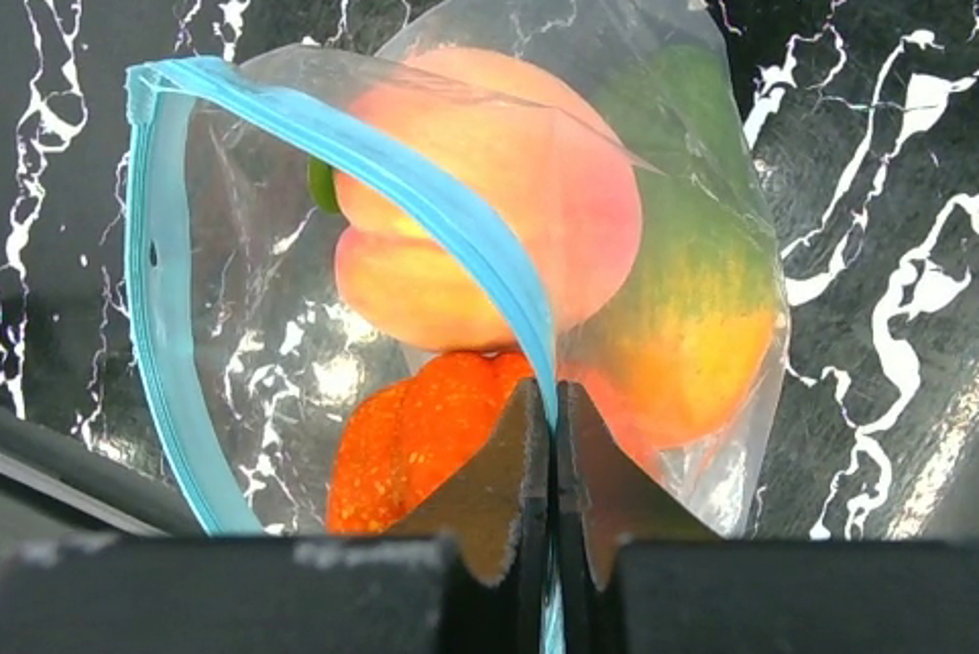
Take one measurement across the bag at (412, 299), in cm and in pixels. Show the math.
Actual size ≈ 19.2 cm
Endpoints: (140, 373), (765, 204)
Size in pixels = sqrt((765 - 140)^2 + (373 - 204)^2) = 647 px
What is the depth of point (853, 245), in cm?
26.8
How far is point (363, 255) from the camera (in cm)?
16.8
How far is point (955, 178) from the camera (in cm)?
25.8
